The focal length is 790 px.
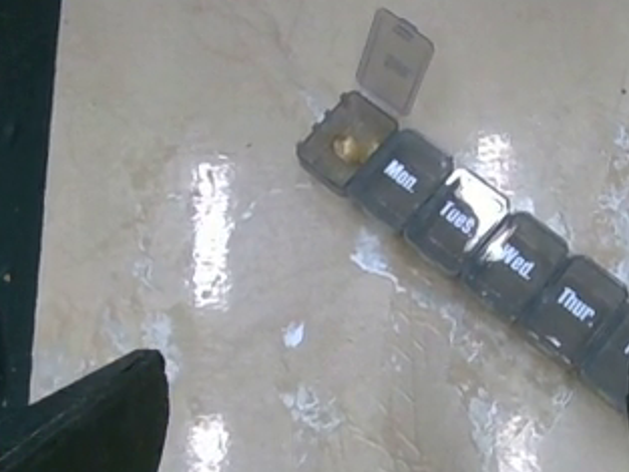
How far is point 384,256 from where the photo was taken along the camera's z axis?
0.330 metres

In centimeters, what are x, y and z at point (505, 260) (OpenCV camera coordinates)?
(7.4, 0.9, 30.0)

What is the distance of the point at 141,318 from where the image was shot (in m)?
0.334

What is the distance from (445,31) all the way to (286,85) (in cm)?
7.6

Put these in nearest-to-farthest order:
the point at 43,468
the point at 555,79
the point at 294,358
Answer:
1. the point at 43,468
2. the point at 294,358
3. the point at 555,79

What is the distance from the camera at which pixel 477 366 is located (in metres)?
0.312

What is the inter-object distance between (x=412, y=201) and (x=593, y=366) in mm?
94

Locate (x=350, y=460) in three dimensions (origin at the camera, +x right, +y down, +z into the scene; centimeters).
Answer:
(1.4, 8.8, 30.6)

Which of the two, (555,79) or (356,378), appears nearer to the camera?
(356,378)

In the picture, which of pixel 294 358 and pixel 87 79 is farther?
pixel 87 79

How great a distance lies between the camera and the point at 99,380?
0.126 m

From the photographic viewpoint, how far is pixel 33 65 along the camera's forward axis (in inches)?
14.91

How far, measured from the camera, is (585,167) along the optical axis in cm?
33.2

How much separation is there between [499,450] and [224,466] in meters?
0.108

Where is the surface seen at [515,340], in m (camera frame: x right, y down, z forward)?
(0.081, 0.042, 0.313)

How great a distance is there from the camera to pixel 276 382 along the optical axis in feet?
1.047

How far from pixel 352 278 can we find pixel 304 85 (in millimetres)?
92

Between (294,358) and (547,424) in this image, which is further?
(294,358)

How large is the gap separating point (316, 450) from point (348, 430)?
1.5 centimetres

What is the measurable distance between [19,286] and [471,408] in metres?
0.197

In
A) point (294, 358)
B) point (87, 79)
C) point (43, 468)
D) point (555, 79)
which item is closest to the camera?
point (43, 468)

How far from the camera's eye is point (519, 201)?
331 millimetres

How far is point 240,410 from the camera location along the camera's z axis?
31.7 centimetres
